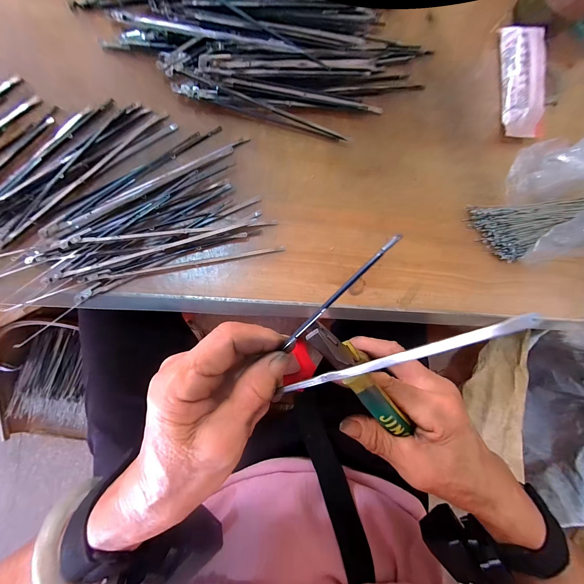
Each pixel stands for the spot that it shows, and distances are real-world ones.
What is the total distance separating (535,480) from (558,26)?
691mm

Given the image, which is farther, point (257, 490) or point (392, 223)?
point (392, 223)

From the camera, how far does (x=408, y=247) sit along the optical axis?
0.978 ft

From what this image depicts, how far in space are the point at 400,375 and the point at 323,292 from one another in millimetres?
112

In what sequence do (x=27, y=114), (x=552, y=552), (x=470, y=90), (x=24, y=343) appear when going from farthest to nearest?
(x=24, y=343), (x=470, y=90), (x=27, y=114), (x=552, y=552)

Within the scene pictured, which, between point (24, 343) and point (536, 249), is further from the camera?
point (24, 343)

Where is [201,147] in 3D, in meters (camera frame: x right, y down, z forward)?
(-0.092, -0.146, 0.261)

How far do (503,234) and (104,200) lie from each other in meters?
0.43

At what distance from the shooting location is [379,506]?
265 millimetres

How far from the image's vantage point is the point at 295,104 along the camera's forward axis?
27.3cm

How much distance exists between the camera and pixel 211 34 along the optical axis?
0.791 feet

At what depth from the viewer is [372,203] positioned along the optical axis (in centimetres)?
29.4

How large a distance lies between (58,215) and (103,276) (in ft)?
0.22

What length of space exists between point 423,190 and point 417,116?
3.52 inches

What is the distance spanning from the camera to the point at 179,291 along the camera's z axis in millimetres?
255

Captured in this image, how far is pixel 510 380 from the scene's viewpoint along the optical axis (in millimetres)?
380

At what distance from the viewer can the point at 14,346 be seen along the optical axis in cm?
66.7

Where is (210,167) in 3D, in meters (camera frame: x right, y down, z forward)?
(-0.083, -0.127, 0.262)

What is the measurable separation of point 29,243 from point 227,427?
0.25 m

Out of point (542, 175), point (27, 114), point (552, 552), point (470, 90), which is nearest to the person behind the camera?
point (552, 552)

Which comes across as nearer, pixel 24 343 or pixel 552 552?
pixel 552 552

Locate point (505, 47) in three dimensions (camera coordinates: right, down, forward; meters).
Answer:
(0.261, -0.300, 0.316)

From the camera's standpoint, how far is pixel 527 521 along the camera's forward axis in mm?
182
